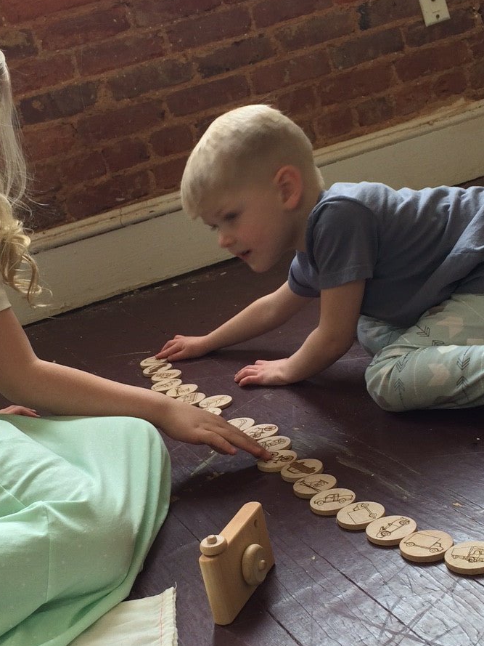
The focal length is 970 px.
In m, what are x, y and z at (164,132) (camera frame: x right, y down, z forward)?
(-0.23, -0.55, 2.84)

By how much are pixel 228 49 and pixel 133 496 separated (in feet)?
6.12

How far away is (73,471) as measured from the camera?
4.18ft

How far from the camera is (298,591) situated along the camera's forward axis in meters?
1.11

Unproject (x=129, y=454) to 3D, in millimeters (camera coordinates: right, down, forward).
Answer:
(-163, 190, 1394)

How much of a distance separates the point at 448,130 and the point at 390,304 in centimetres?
162

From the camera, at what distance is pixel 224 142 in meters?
1.61

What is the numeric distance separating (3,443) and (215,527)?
1.03ft

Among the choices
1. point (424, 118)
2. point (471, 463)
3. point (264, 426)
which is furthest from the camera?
point (424, 118)

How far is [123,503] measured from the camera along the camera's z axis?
128 centimetres

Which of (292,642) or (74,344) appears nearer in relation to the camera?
(292,642)

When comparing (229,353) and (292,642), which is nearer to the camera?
(292,642)

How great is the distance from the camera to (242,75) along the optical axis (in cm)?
289

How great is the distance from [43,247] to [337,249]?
1355 millimetres

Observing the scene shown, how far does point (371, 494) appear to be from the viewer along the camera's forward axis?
1.31m

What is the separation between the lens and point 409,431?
1.49 meters

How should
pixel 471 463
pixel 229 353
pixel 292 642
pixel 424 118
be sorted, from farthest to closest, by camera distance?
pixel 424 118 → pixel 229 353 → pixel 471 463 → pixel 292 642

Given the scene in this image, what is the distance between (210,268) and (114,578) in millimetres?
1788

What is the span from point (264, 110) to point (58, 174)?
122 cm

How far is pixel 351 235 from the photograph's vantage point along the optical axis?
1.59 metres

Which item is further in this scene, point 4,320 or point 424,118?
point 424,118

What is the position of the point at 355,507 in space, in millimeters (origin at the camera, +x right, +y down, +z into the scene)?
(146, 237, 1252)

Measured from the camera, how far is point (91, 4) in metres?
2.71
